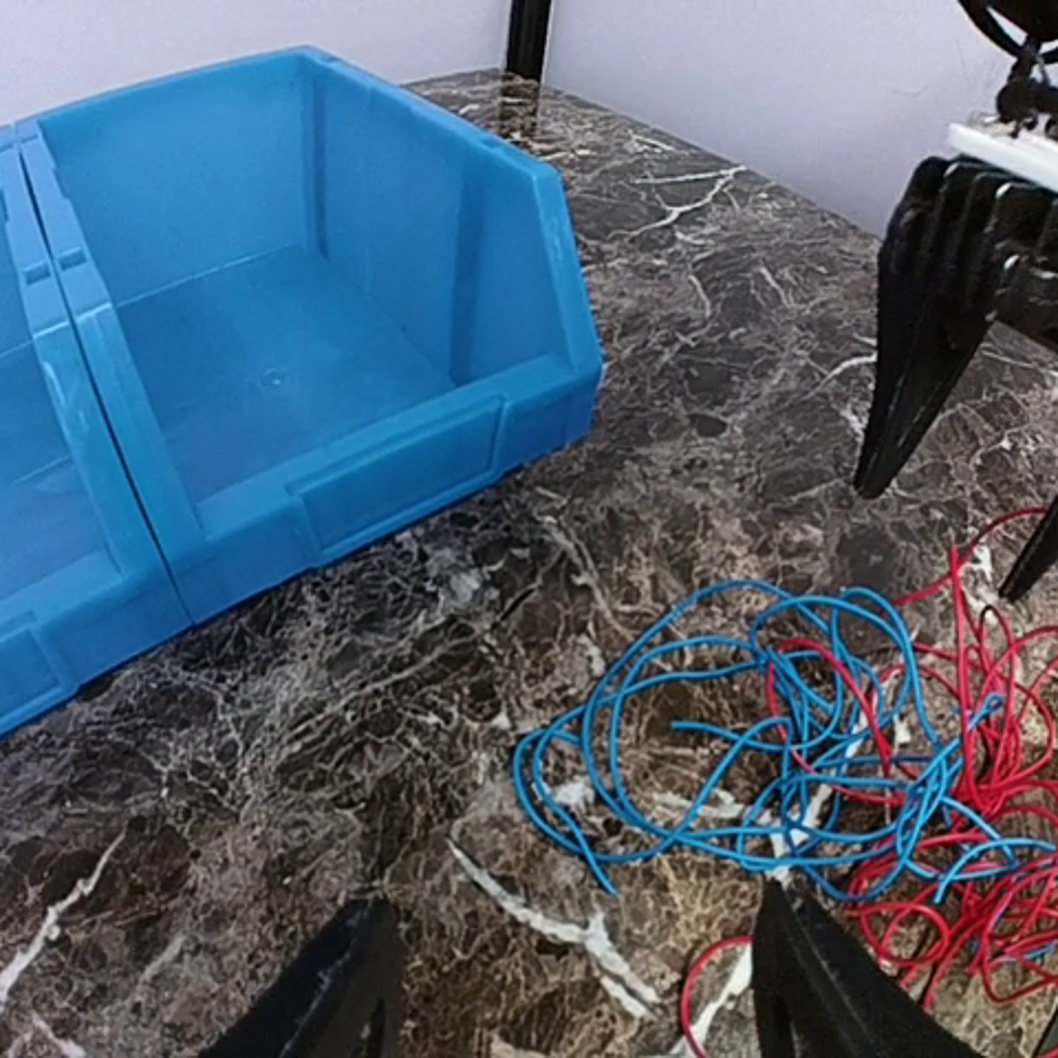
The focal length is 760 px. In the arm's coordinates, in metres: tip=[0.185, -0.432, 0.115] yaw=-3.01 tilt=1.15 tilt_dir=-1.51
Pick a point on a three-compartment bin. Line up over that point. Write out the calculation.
Three-compartment bin: at (214, 320)
Where the gripper would land: (518, 1008)
Error right in the image ≈ -0.155 m
Error up in the image ≈ 0.274 m
Image right, in the arm's axes = (cos(yaw), sin(yaw)) = (cos(-3.01), sin(-3.01)) = (-0.991, -0.131)
Image up, in the arm's axes = (-sin(yaw), cos(yaw)) = (0.131, -0.991)
Move = error right · image right + error up · image up = -0.155 · (-0.991, -0.131) + 0.274 · (0.131, -0.991) = (0.189, -0.251) m
New position = tip + move = (0.185, -0.432) + (0.189, -0.251) = (0.374, -0.683) m
Length of the move = √(0.189² + (-0.251)²) = 0.314 m
Lined up before the move (within 0.02 m)? 0.314 ≥ 0.02, so no
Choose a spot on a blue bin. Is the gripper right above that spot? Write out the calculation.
Blue bin: at (322, 281)
Where the gripper would land: (518, 1008)
Error right in the image ≈ -0.109 m
Error up in the image ≈ 0.311 m
Image right, in the arm's axes = (cos(yaw), sin(yaw)) = (cos(-3.01), sin(-3.01)) = (-0.991, -0.131)
Image up, in the arm's axes = (-sin(yaw), cos(yaw)) = (0.131, -0.991)
Move = error right · image right + error up · image up = -0.109 · (-0.991, -0.131) + 0.311 · (0.131, -0.991) = (0.149, -0.294) m
New position = tip + move = (0.185, -0.432) + (0.149, -0.294) = (0.334, -0.726) m
Length of the move = √(0.149² + (-0.294)²) = 0.330 m
Lined up (within 0.02 m)? 0.330 ≥ 0.02, so no
